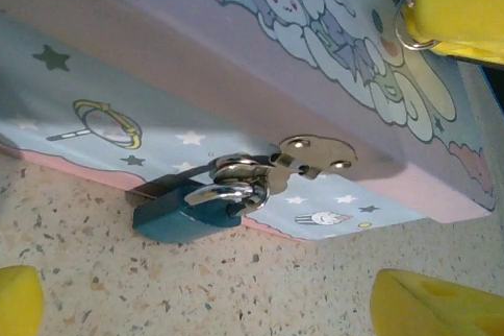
From the gripper's fingertips, is the padlock seen at [184, 212] at most 4 cm away in a straight line?
[1] No
[2] Yes
[2] Yes
Taking the metal hasp seen at [313, 152] as the fixed target, in which direction, right or left, must the padlock seen at [184, 212] travel within the frame?
[1] right
[2] left
[1] right
Relative to the photo, should the metal hasp seen at [313, 152] be pushed down or up so it arrives at the padlock seen at [184, 212]?
[1] up
[2] down
[2] down
